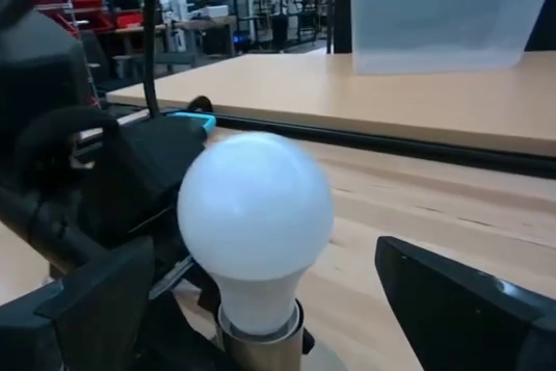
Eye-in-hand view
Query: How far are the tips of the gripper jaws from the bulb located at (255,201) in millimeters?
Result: 17
